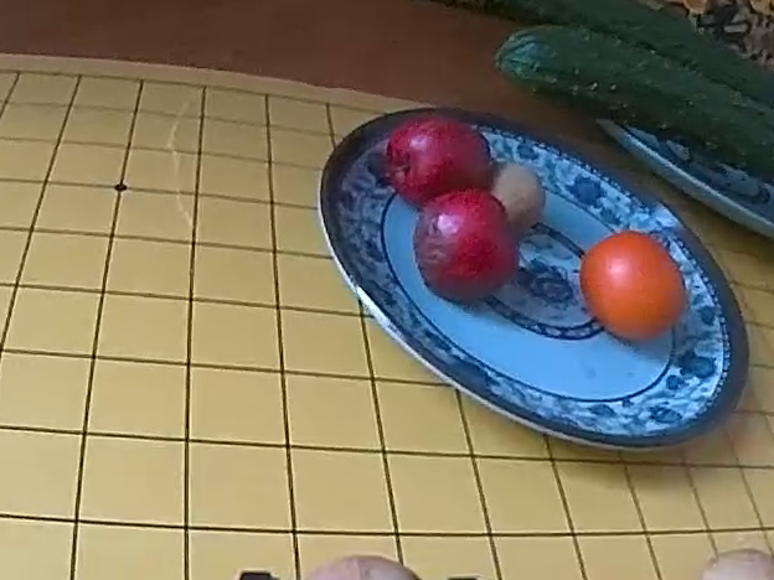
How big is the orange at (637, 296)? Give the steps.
True size ~ 3.3 cm
Edge pixels: (607, 237), (657, 336)
Size in the image = sqrt((657 - 607)**2 + (336 - 237)**2) = 111 px
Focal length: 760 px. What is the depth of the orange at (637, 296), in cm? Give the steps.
Distance from the camera = focal length * true size / size in the image = 760 * 3.3 / 111 = 22.6 cm
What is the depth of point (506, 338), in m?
0.21
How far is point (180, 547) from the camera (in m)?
0.15
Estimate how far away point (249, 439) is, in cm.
17.6
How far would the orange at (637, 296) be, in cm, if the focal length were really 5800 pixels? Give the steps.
Distance from the camera = focal length * true size / size in the image = 5800 * 3.3 / 111 = 172.4 cm
